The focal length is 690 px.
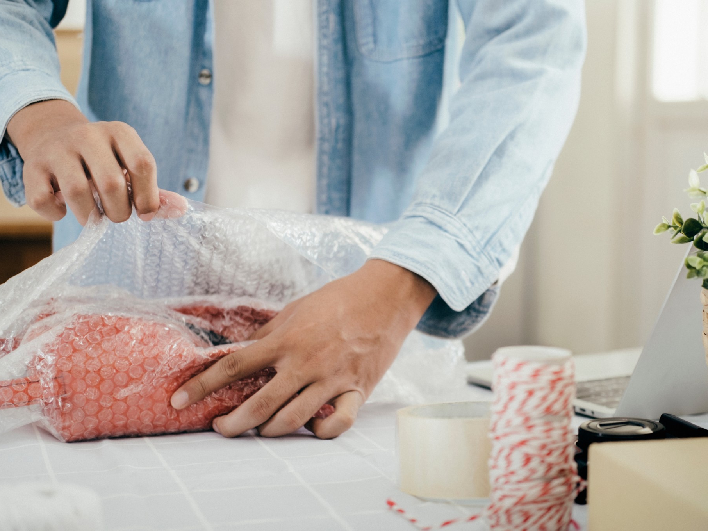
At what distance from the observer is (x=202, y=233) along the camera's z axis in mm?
682

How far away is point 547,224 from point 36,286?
1.97 meters

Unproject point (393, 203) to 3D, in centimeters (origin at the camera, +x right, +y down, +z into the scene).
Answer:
(6, -10, 107)

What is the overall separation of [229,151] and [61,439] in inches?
22.5

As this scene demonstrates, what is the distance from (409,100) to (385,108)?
0.04m

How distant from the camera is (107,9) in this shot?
3.12 feet

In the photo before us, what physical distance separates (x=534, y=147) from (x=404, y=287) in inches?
10.0

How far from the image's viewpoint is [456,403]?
1.57 ft

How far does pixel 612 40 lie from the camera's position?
6.88 feet

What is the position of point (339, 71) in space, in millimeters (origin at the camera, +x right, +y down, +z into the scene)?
(-22, -290, 1032)

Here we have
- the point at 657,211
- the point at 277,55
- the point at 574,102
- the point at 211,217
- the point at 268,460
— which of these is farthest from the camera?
the point at 657,211

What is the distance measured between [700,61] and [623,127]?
27 cm

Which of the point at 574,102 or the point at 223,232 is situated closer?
the point at 223,232

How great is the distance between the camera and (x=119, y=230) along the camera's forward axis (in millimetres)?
655

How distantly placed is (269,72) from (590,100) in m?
1.45

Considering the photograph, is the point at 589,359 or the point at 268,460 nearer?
the point at 268,460

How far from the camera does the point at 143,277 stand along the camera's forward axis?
28.1 inches

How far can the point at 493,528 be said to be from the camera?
392 mm

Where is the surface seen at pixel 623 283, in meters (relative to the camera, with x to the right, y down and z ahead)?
(0.84, 0.06, 2.16)

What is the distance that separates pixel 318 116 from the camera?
1035 mm

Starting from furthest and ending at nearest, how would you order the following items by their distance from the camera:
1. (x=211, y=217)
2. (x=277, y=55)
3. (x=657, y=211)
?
(x=657, y=211) → (x=277, y=55) → (x=211, y=217)

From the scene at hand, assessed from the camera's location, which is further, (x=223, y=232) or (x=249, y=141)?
(x=249, y=141)

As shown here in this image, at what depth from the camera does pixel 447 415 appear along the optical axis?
0.48 meters
